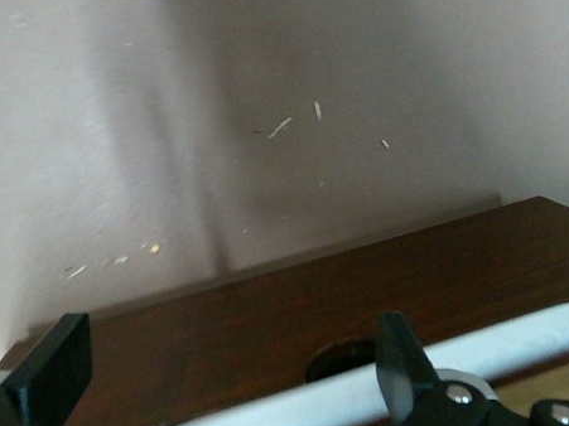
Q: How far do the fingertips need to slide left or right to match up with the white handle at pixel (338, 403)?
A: right by 1.3 inches
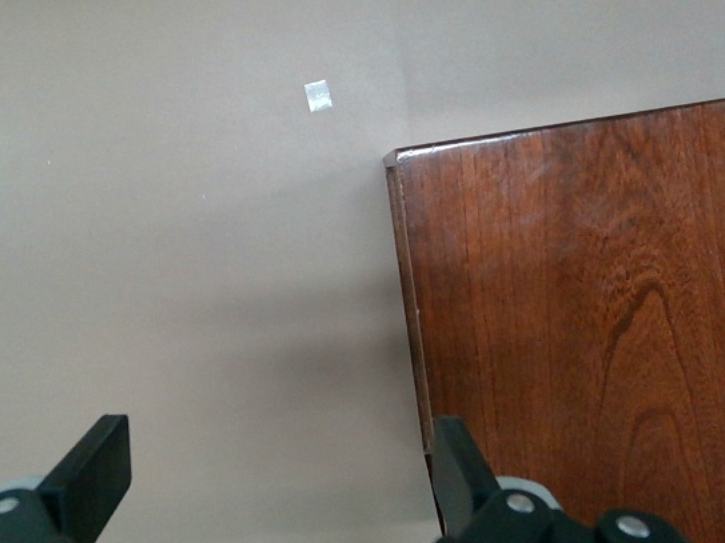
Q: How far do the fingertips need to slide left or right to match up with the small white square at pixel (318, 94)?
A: right by 0.5 inches
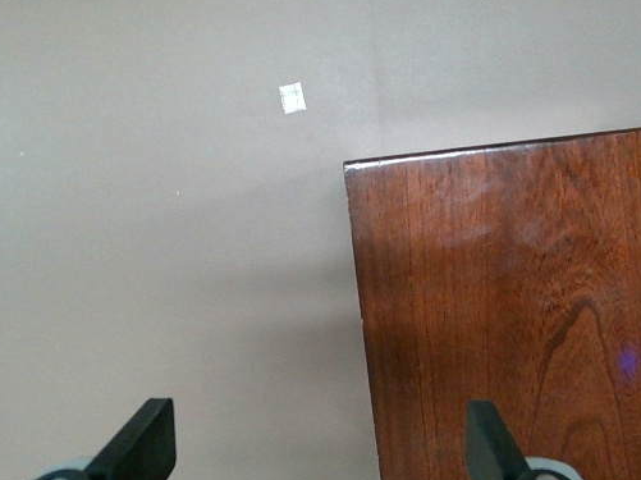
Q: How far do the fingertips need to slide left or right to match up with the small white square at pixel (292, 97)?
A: left by 2.2 inches
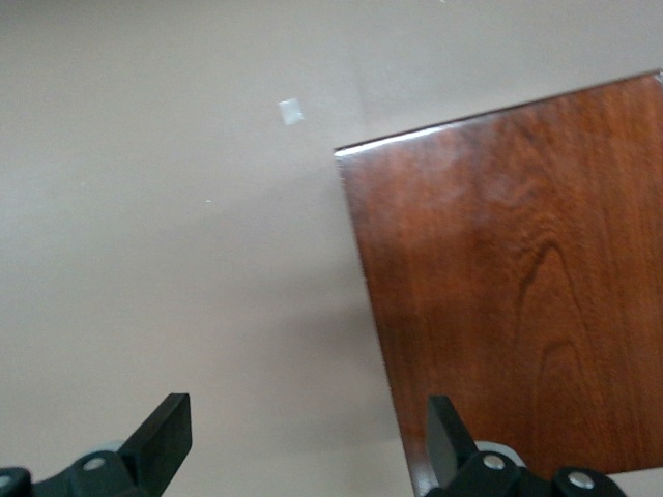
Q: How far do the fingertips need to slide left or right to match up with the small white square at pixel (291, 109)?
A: left by 1.8 inches
